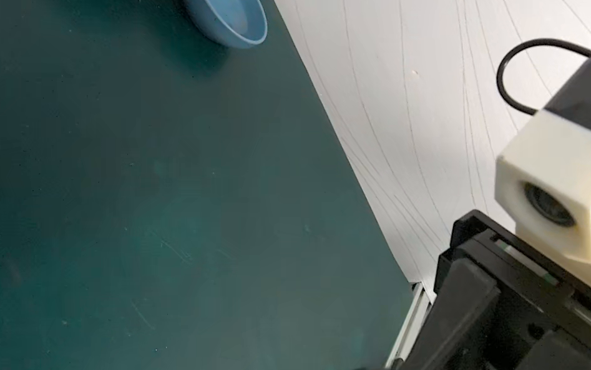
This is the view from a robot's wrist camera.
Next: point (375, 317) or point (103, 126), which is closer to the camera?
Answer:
point (103, 126)
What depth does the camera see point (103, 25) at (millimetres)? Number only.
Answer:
417
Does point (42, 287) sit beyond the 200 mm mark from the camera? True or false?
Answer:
True.
